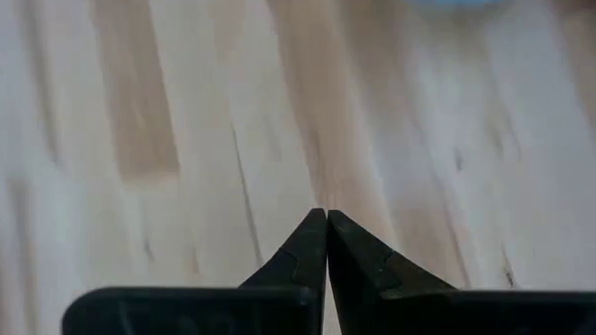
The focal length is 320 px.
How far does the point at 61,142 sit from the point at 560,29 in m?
0.350

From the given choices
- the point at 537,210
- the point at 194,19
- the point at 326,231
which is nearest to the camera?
the point at 326,231

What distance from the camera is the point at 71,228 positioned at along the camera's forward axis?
0.227 m

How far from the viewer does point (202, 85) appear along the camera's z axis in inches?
8.95

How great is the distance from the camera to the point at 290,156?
0.705 ft

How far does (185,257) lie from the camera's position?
21.6 cm

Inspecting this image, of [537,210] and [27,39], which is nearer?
[537,210]

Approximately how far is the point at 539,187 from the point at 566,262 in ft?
0.153

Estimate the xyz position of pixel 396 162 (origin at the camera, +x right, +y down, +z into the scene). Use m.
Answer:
(0.063, -0.003, 0.207)

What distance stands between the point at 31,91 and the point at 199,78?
0.438 feet

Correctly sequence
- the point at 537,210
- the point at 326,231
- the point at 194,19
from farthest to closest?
1. the point at 194,19
2. the point at 537,210
3. the point at 326,231

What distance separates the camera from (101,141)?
0.760 feet

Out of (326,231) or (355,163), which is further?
(355,163)

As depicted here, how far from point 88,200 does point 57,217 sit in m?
0.027

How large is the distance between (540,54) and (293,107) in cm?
16.1

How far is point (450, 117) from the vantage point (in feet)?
0.676

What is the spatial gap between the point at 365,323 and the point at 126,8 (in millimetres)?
272

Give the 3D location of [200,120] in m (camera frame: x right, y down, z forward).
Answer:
(-0.068, -0.032, 0.225)

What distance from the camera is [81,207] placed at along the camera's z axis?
0.228 metres

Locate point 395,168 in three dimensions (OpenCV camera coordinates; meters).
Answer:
(0.063, 0.001, 0.206)

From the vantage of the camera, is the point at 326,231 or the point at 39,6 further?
the point at 39,6

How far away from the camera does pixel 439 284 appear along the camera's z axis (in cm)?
6.0

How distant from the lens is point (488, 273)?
0.194 metres
